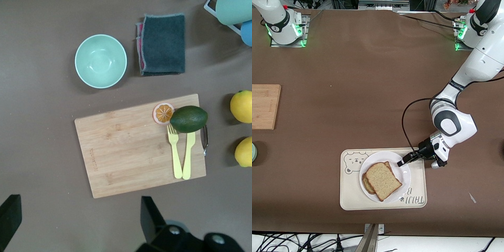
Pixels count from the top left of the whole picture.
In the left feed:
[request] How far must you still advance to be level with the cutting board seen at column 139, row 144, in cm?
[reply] 38.6
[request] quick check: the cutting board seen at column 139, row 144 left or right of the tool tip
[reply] right
